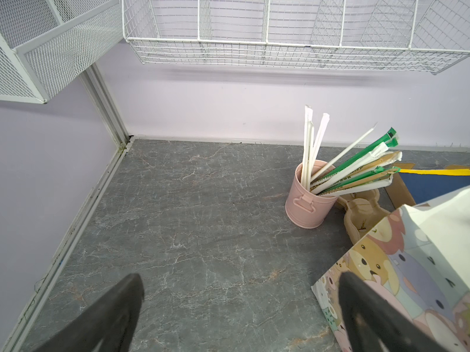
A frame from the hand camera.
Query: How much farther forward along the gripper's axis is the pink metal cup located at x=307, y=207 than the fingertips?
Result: The pink metal cup located at x=307, y=207 is 10.4 inches ahead.
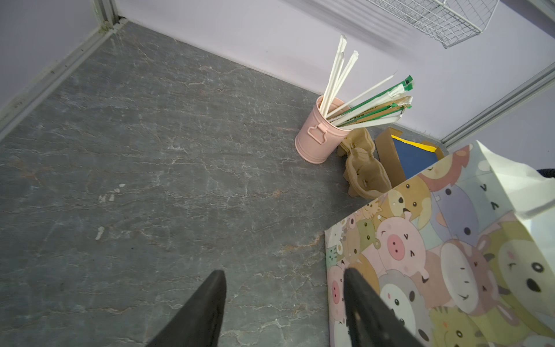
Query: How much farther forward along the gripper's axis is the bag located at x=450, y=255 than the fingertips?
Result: The bag located at x=450, y=255 is 2.6 inches ahead.
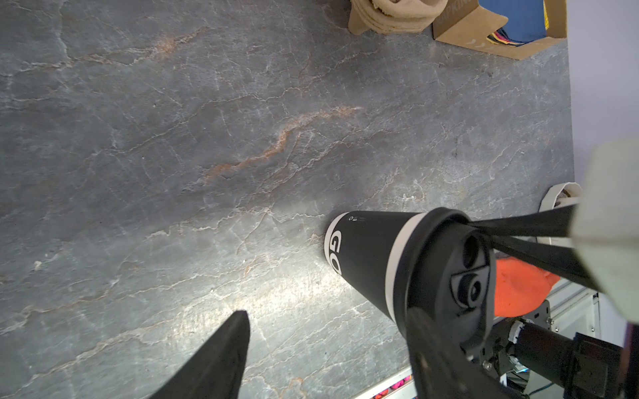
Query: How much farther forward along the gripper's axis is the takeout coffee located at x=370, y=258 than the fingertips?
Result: The takeout coffee located at x=370, y=258 is 2.4 inches ahead.
